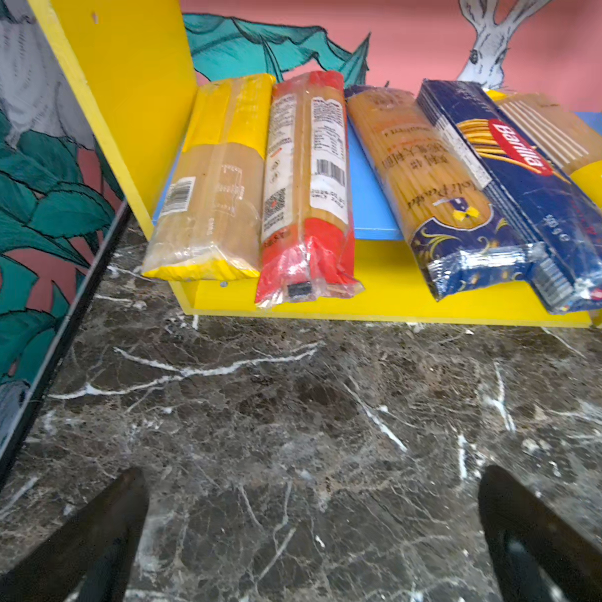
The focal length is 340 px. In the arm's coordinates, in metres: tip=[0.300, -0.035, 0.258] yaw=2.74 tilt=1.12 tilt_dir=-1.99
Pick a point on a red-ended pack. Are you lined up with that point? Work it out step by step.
Red-ended pack: pixel (308, 209)
Spot straight below the gripper: (298, 540)
Gap right in the picture ≈ 0.003 m
Gap up in the picture ≈ 0.175 m
Picture right, in the arm's axes = (cos(yaw), sin(yaw)) = (cos(2.74), sin(2.74)) = (-0.920, 0.391)
Picture up, in the arm's axes = (-sin(yaw), cos(yaw)) = (-0.391, -0.920)
Move = gap right × picture right + gap up × picture up = 0.003 × (-0.920, 0.391) + 0.175 × (-0.391, -0.920) = (-0.071, -0.160) m
Goal = tip + move = (0.300, -0.035) + (-0.071, -0.160) = (0.229, -0.195) m
Distance to move = √((-0.071)² + (-0.160)²) = 0.175 m
Lined up (within 0.02 m)? 0.175 ≥ 0.02, so no
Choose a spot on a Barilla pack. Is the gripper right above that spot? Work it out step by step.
Barilla pack: pixel (592, 272)
Spot straight below the gripper: (298, 540)
Gap right in the picture ≈ 0.192 m
Gap up in the picture ≈ 0.126 m
Picture right, in the arm's axes = (cos(yaw), sin(yaw)) = (cos(2.74), sin(2.74)) = (-0.920, 0.391)
Picture up, in the arm's axes = (-sin(yaw), cos(yaw)) = (-0.391, -0.920)
Move = gap right × picture right + gap up × picture up = 0.192 × (-0.920, 0.391) + 0.126 × (-0.391, -0.920) = (-0.226, -0.041) m
Goal = tip + move = (0.300, -0.035) + (-0.226, -0.041) = (0.074, -0.076) m
Distance to move = √((-0.226)² + (-0.041)²) = 0.230 m
Lined up (within 0.02 m)? 0.230 ≥ 0.02, so no
